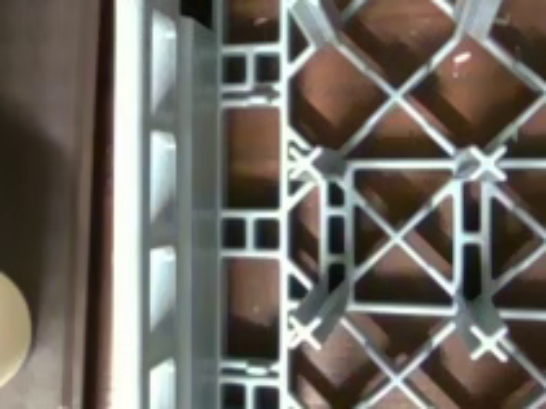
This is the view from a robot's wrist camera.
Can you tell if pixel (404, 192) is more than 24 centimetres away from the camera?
yep
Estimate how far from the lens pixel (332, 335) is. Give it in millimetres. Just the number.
349
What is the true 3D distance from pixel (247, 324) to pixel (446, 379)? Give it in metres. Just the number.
0.080
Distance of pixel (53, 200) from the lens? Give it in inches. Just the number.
14.6
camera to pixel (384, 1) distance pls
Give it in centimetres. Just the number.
34.4
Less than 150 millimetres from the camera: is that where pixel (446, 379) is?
nope
